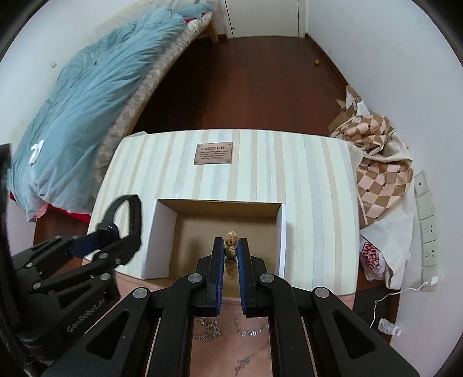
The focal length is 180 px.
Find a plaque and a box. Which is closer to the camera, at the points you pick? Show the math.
Plaque: pixel (213, 154), depth ~ 34.0 cm
Box: pixel (220, 232), depth ~ 28.2 cm
Compare the depths: 28.2 < 34.0
Answer: box
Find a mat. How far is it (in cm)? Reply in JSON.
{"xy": [255, 348], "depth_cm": 20.4}
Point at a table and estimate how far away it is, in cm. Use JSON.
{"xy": [312, 180], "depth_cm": 28.8}
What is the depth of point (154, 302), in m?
0.062
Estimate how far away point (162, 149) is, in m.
0.370
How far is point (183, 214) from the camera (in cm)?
29.7
